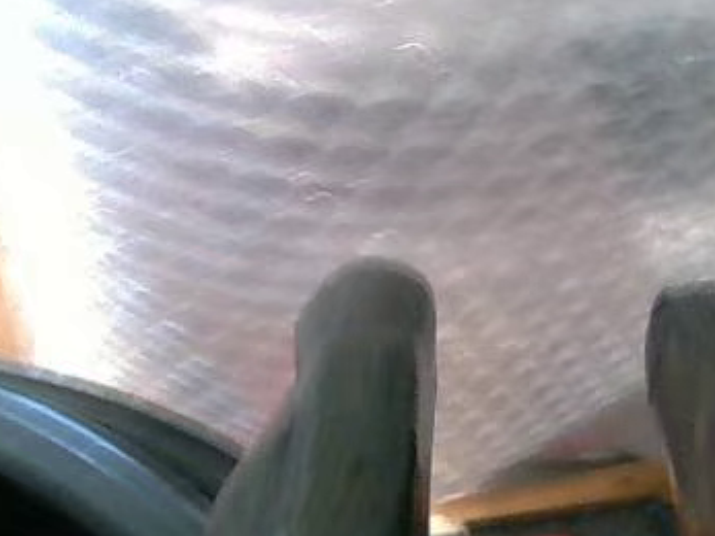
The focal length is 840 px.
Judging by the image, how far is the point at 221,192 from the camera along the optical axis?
0.468 ft

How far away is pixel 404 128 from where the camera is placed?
129 mm

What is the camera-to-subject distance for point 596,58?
4.80 inches

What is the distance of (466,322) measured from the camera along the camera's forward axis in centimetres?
16.9

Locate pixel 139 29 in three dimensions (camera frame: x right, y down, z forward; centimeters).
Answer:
(-3.0, -3.3, 11.9)

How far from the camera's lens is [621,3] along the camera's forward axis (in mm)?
116

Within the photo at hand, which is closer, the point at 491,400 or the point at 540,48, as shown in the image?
the point at 540,48

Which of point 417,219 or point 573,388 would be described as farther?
point 573,388

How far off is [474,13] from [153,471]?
91mm

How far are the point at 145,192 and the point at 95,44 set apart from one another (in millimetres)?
29

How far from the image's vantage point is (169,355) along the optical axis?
0.181 metres

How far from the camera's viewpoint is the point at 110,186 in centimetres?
14.6

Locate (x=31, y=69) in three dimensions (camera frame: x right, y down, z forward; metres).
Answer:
(-0.046, -0.029, 0.127)

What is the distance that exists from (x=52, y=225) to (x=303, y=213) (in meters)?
0.045

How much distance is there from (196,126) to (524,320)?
80 mm

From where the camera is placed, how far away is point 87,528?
0.146 metres

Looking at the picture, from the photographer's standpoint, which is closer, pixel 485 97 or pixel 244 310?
pixel 485 97

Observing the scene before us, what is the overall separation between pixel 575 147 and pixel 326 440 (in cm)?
8.7

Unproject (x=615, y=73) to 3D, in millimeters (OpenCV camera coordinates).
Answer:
(40, -30, 126)

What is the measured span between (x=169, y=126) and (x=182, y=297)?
0.043 m

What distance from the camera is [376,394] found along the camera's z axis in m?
0.070
